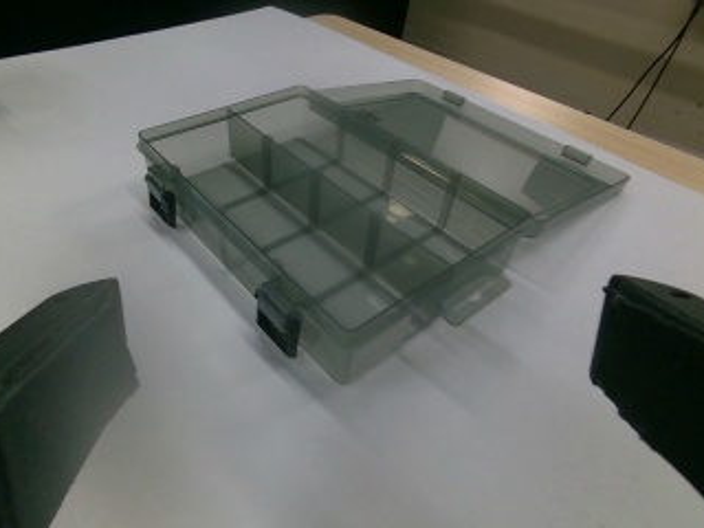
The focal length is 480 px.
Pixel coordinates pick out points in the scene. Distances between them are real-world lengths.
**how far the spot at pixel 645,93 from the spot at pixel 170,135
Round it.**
56 in

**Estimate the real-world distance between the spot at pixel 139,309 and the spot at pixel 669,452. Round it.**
9 in

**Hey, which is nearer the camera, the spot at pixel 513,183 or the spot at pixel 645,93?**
The spot at pixel 513,183

